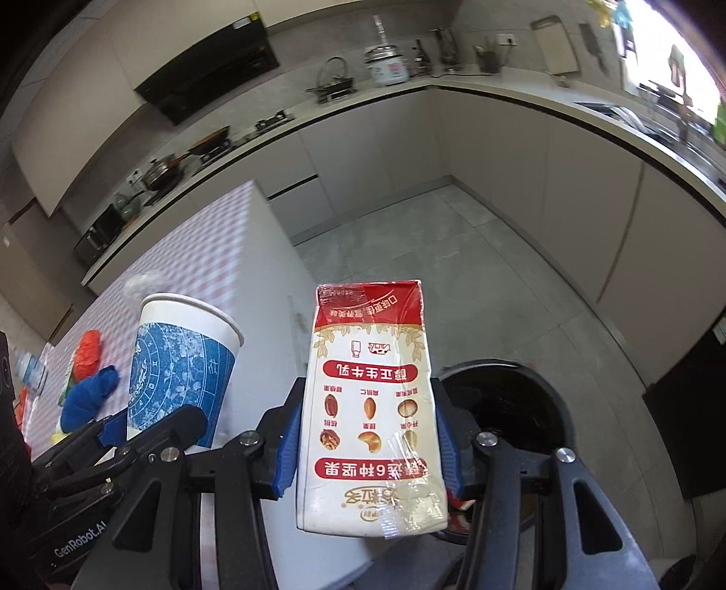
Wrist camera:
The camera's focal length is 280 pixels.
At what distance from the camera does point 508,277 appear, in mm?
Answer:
1231
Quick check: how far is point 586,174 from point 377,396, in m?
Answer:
1.082
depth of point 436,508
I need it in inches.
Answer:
2.8
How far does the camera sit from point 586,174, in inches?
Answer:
25.9
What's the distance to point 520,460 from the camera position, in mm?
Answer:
65
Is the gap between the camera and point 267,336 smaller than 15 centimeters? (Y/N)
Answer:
N
